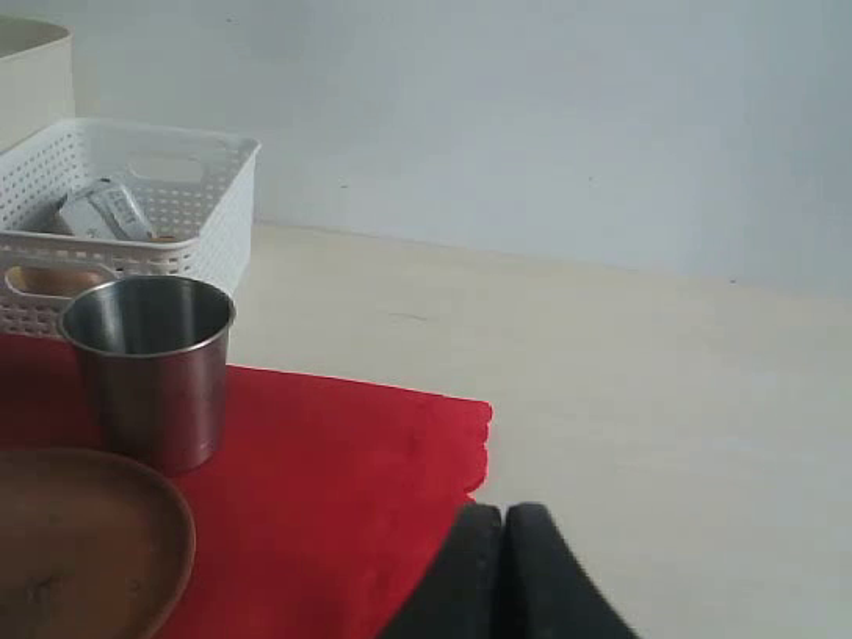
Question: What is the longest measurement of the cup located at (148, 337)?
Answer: 0.093 m

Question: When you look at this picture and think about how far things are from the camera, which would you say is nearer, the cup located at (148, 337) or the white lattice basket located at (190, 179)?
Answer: the cup

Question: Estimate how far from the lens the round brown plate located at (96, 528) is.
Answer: 0.347 m

